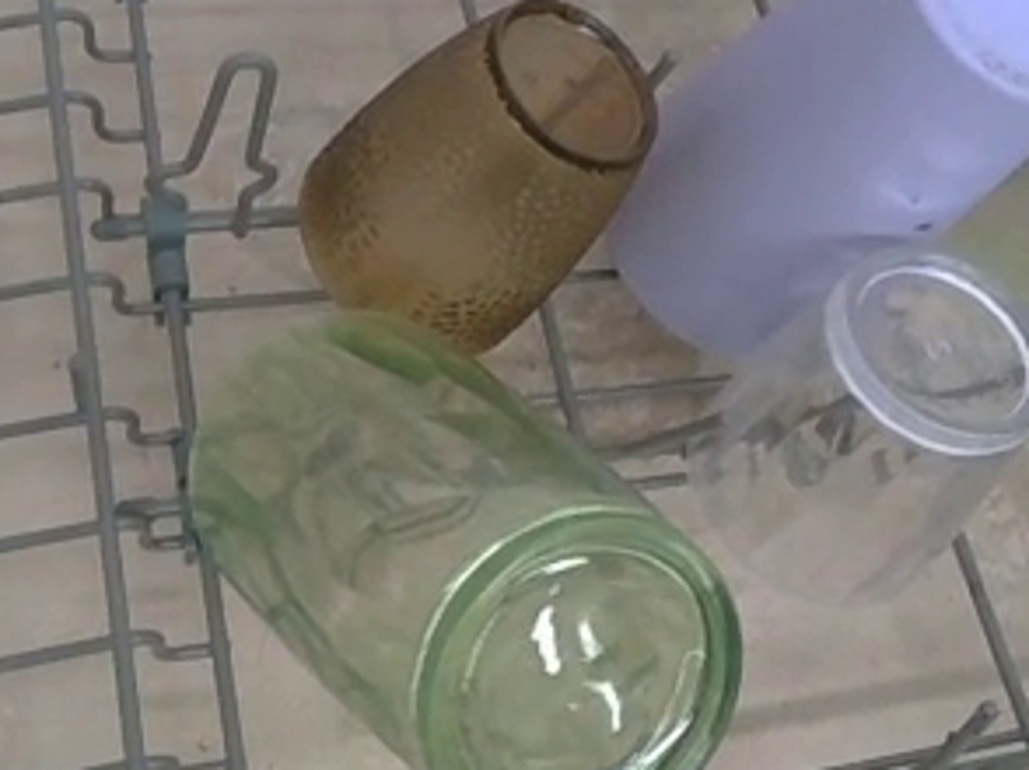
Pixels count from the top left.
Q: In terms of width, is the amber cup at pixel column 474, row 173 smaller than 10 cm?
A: Yes
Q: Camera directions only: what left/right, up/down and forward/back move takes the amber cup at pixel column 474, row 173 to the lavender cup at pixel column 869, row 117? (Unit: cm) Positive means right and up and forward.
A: (9.2, 1.2, -0.7)
